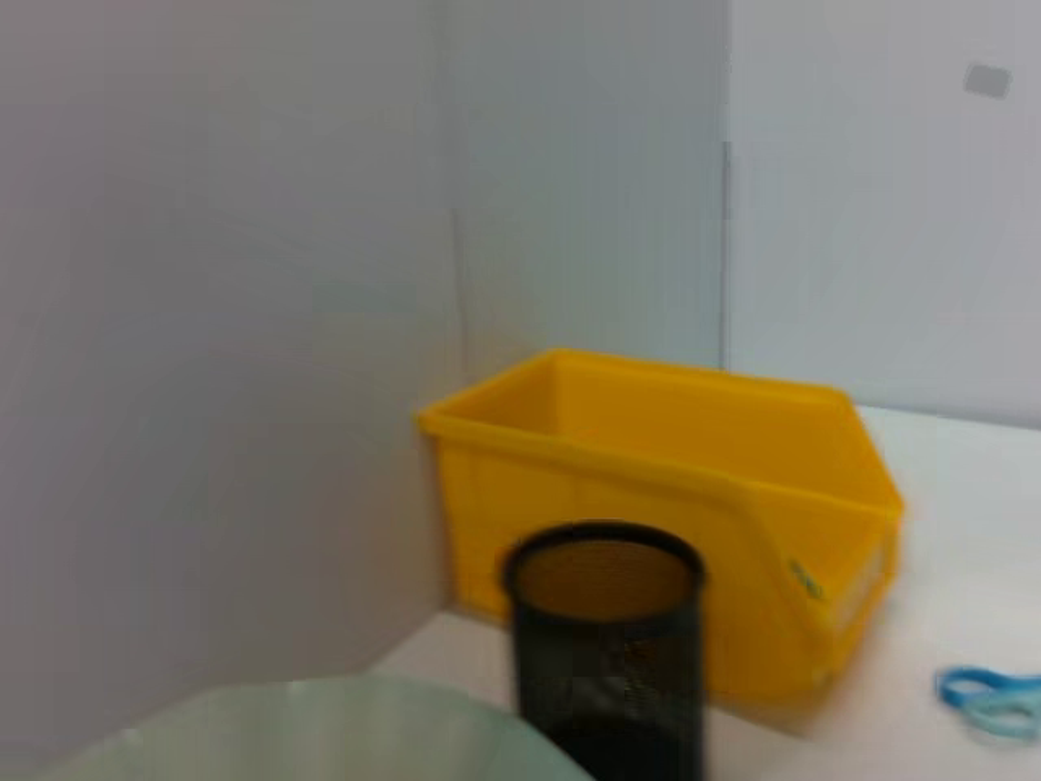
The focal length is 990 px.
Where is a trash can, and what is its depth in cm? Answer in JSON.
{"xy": [605, 593], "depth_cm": 42.7}
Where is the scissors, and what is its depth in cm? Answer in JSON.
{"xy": [999, 703], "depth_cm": 45.1}
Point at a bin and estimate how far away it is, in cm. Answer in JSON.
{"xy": [760, 471], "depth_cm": 55.9}
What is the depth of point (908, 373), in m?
0.83
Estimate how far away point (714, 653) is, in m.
0.46
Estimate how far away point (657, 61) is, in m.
0.70
